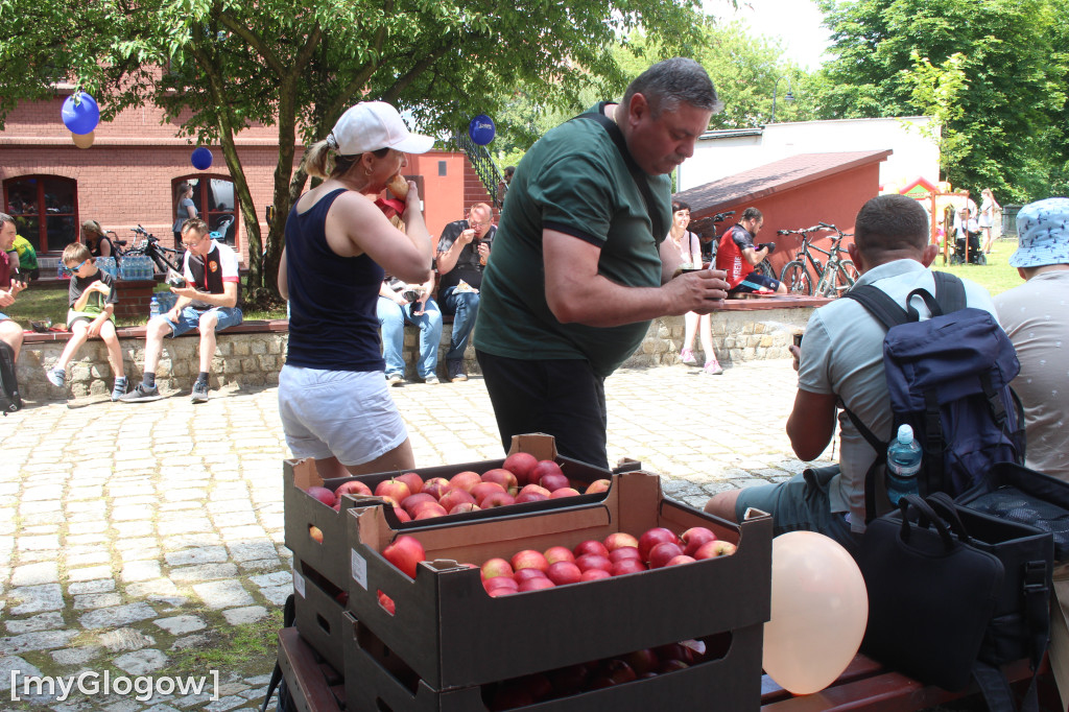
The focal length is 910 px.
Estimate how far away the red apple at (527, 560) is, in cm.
200.8
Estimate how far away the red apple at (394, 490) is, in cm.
237.7
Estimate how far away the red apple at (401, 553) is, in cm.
187.0
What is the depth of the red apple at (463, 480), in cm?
252.3
